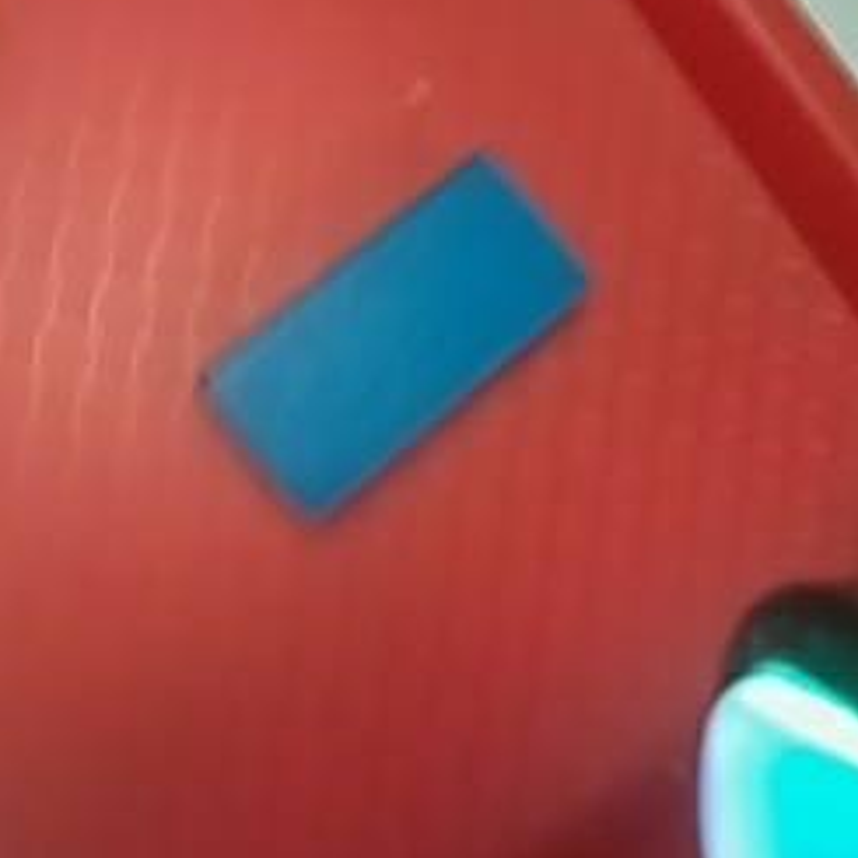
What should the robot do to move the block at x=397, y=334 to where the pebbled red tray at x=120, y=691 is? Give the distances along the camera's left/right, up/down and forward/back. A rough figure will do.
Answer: left 2 in / down 2 in / forward 0 in
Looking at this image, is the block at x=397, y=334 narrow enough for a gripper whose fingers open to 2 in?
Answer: yep
